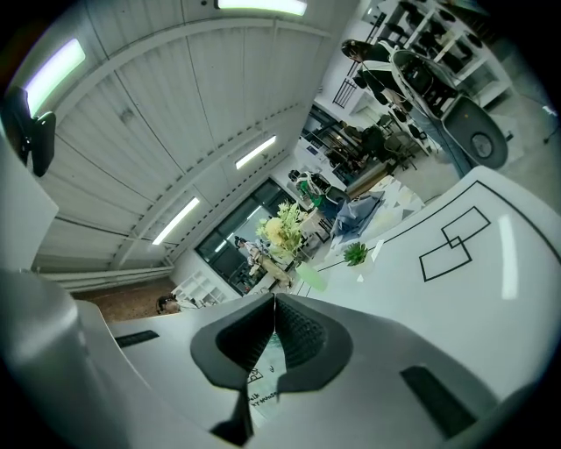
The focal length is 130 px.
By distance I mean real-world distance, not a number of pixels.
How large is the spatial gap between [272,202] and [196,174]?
2.413 meters

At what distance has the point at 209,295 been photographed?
296.0 cm

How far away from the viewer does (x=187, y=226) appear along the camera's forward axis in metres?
3.151

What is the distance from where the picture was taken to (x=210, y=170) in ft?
7.990

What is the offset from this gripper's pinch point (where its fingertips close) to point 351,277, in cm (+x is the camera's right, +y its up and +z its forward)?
(23.5, -10.0, 25.7)

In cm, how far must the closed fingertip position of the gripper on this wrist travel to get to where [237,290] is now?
399.0

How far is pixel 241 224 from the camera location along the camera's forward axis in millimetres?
3829

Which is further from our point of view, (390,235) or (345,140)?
(345,140)

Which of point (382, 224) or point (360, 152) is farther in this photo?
point (360, 152)

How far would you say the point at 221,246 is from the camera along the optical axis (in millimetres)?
3668

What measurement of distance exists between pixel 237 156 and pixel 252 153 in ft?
1.670

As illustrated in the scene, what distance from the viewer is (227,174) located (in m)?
3.036

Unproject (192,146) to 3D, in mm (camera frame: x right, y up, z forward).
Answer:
(-1312, 1256, 1653)

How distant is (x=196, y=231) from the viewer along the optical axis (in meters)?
3.503

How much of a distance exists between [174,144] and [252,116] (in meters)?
1.524

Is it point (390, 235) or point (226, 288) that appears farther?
point (226, 288)

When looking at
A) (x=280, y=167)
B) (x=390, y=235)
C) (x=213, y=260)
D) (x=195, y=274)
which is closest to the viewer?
(x=390, y=235)

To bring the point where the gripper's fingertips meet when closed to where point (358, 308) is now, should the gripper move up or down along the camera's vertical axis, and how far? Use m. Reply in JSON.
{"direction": "down", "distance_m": 0.137}

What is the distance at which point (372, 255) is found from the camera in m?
0.349

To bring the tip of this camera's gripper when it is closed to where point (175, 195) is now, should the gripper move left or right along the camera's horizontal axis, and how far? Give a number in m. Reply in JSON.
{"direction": "left", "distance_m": 1.690}

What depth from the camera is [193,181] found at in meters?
2.002

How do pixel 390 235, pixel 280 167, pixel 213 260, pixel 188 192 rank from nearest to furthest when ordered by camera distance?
pixel 390 235 → pixel 188 192 → pixel 213 260 → pixel 280 167

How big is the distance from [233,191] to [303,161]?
101.63 inches

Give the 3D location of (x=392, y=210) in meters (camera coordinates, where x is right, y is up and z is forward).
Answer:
(0.657, 0.102, 0.611)

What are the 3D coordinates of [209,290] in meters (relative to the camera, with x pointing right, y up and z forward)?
(-1.746, -1.635, 3.038)

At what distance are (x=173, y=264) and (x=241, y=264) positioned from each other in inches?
80.34

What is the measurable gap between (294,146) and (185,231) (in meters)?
4.424
